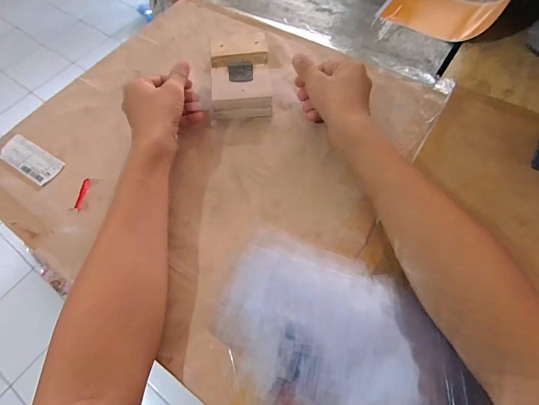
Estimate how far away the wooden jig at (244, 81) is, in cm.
41.7
